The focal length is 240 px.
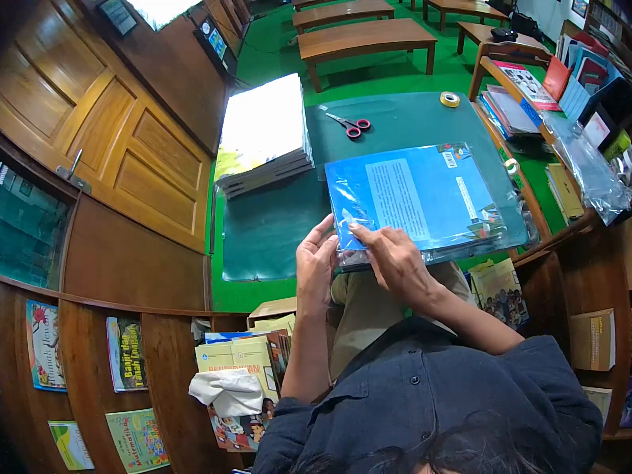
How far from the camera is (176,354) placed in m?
0.64

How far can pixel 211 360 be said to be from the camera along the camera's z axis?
50.6 cm

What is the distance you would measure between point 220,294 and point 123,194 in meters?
0.74

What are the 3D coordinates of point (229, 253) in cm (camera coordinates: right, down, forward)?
(-17.3, 3.3, 46.4)

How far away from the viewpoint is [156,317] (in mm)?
617

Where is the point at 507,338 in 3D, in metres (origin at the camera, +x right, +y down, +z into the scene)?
(0.287, 0.154, 0.257)

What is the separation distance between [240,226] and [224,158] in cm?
15.8

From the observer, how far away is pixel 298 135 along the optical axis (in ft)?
1.44

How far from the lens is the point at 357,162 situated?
441 millimetres

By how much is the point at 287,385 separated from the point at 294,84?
2.069 feet

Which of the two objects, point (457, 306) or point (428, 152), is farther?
point (428, 152)

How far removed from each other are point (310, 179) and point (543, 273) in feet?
2.89

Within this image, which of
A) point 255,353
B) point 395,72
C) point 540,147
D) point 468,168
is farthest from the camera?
point 395,72

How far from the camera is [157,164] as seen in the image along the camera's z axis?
100.5 cm

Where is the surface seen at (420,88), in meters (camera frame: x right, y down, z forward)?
(0.730, -1.067, 1.377)

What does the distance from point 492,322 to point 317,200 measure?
37.4 centimetres

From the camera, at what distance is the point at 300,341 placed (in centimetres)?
31.8

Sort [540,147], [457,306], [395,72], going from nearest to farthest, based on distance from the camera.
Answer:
[457,306], [540,147], [395,72]

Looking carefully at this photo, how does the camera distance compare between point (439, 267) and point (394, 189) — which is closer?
point (394, 189)

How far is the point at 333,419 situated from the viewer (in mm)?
209

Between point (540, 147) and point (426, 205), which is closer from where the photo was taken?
point (426, 205)

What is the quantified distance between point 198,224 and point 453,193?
134.9 cm

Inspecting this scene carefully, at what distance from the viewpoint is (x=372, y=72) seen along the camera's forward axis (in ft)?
4.45
